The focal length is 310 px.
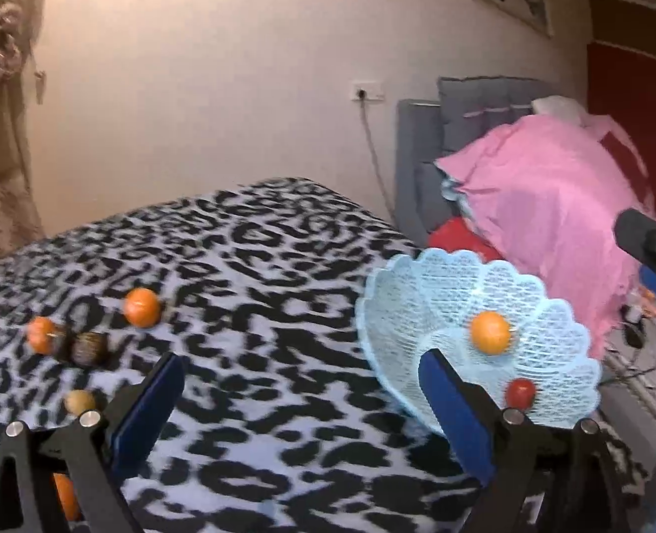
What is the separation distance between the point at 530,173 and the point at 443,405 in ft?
3.81

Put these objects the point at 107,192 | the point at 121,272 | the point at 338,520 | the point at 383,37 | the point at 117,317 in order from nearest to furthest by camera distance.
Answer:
the point at 338,520 < the point at 117,317 < the point at 121,272 < the point at 107,192 < the point at 383,37

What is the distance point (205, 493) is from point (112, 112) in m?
1.26

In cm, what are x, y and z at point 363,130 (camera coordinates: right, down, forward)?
(17.2, -62.4, 131.0)

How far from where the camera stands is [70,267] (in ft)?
1.12

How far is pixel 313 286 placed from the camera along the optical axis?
33.4 centimetres

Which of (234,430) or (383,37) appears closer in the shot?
(234,430)

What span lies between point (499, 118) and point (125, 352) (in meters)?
1.71

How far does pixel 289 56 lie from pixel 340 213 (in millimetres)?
963

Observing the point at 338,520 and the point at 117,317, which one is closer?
the point at 338,520

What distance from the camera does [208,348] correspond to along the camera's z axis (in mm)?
254

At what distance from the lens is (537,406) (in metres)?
0.19

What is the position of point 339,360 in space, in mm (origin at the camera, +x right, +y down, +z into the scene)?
(11, 79, 252)

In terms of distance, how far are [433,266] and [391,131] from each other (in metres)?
1.27

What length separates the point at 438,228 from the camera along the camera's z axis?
53.21 inches

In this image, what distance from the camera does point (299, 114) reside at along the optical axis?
116.8cm

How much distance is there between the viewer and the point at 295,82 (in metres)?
1.10

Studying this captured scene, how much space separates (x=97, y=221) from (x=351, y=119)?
1132 millimetres

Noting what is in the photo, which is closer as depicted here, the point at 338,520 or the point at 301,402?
the point at 338,520

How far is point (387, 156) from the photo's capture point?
141.5cm

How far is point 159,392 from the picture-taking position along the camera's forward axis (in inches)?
3.15

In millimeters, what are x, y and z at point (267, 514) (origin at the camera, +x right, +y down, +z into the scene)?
(-33, 153, 141)

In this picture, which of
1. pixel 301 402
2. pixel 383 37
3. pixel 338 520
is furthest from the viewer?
pixel 383 37
